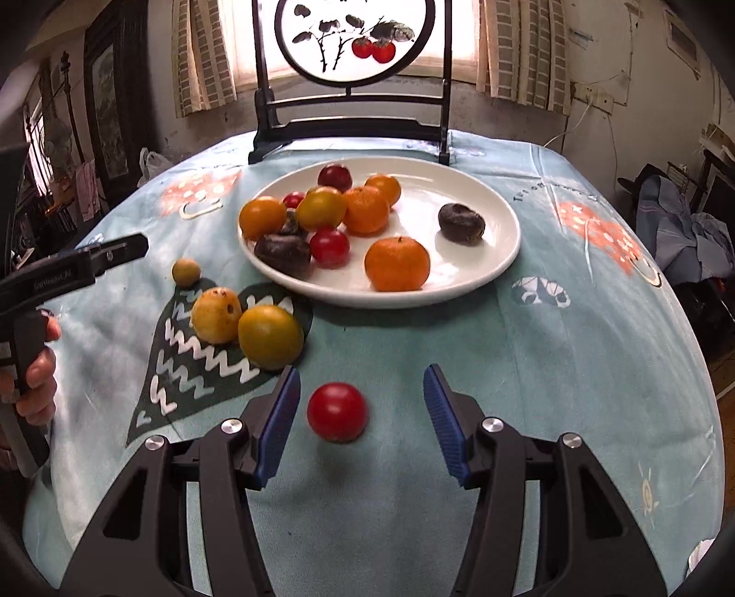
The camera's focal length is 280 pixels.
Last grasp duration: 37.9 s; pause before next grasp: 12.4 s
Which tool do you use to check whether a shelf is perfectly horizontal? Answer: A spirit level.
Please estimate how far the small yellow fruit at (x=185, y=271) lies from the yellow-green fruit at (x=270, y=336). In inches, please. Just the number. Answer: 5.1
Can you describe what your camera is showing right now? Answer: My two gripper fingers are over a table with a patterned blue-green cloth, where a white plate holds red, orange and dark fruits, and a few more fruits lie on the cloth.
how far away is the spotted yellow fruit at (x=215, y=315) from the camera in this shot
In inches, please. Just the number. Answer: 6.5
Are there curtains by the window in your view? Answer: Yes, there are.
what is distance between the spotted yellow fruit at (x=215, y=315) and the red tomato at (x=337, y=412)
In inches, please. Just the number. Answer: 4.1
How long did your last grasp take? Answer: The last grasp took 37.9 s.
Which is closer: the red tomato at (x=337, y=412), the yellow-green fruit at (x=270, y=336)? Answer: red tomato
